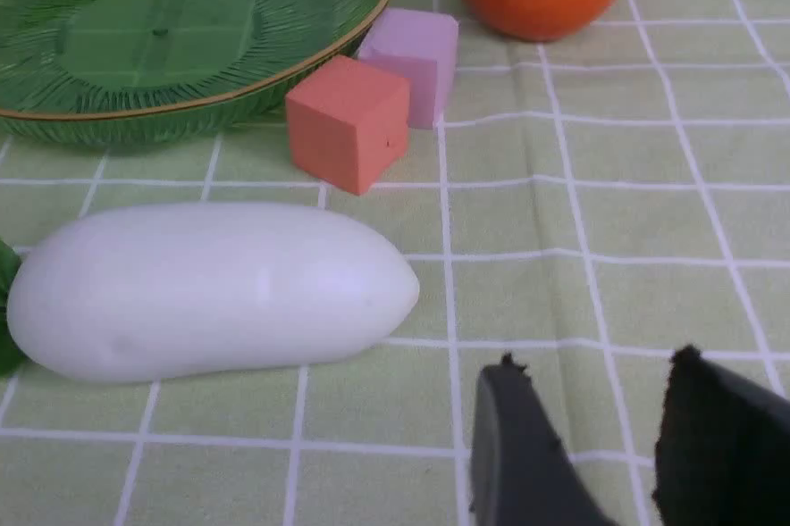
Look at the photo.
1. Is the white radish more than 3 inches wide, edge to edge? Answer yes or no.
No.
2. How far off is the white radish from whoever took this picture? Round it. Answer in a sentence.
It's 9 inches away.
